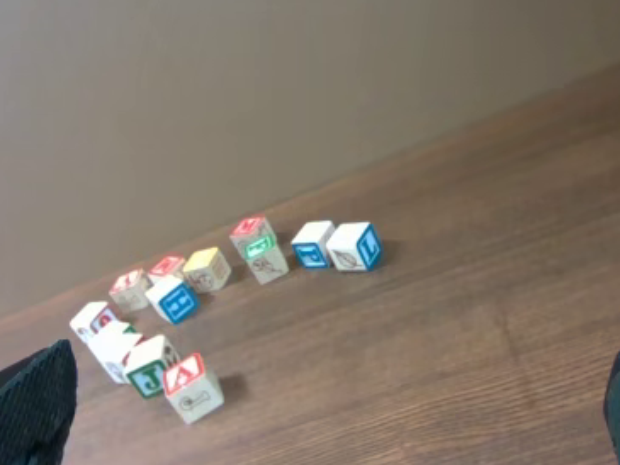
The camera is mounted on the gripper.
Tell me how wide the cube at (355, 250) is. Tell me briefly. The cube at (355, 250): about 4.5 centimetres.
Depth estimate for the cube at (355, 250), please. Tell me briefly. It's about 44.1 centimetres away.
